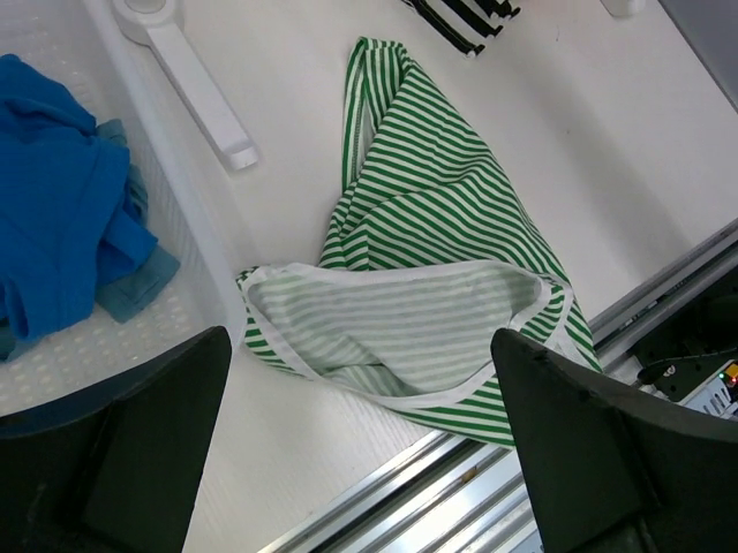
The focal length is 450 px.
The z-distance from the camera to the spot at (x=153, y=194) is 357 mm.
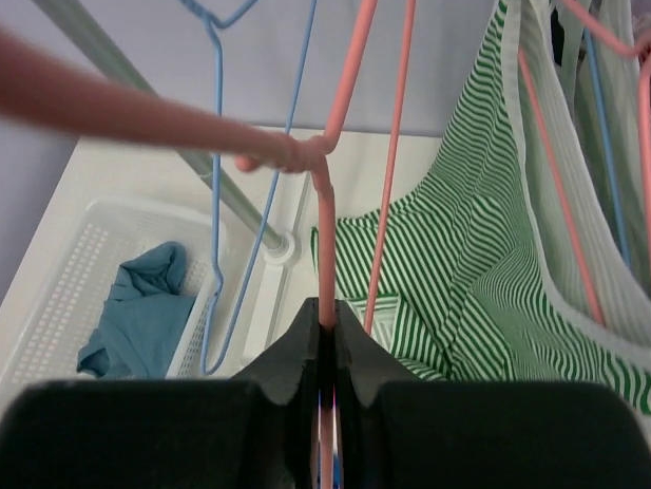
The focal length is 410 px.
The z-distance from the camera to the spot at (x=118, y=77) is 280 mm.
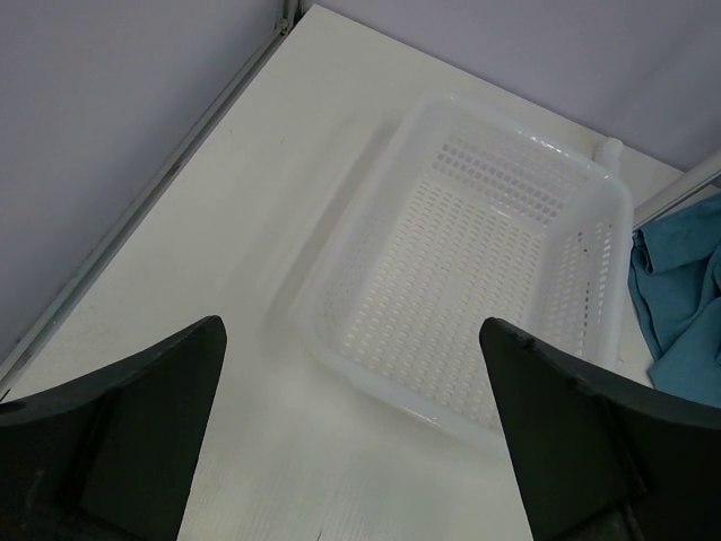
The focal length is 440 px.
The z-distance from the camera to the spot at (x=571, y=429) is 90 mm.
